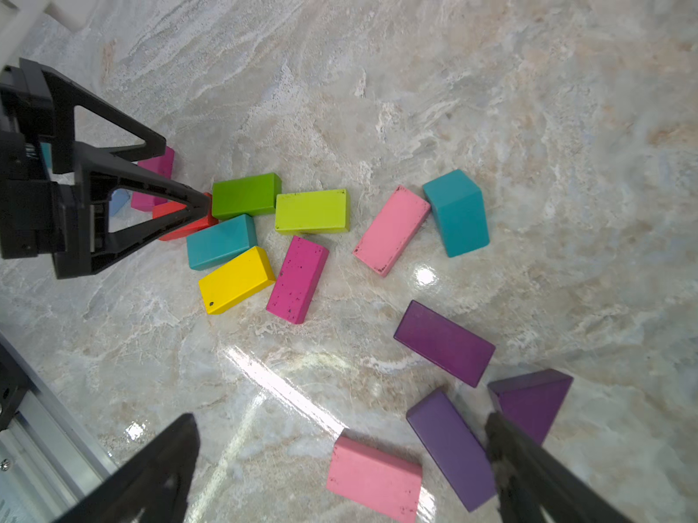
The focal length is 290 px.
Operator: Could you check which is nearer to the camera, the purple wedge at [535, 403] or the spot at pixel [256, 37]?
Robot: The purple wedge at [535, 403].
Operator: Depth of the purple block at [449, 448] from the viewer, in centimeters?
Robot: 18.5 centimeters.
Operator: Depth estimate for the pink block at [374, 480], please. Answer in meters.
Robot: 0.193 meters.
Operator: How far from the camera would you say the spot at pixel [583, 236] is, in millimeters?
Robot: 200 millimeters.
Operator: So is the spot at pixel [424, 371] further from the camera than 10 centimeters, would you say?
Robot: Yes.
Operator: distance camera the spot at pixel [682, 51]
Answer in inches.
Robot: 8.0 inches.
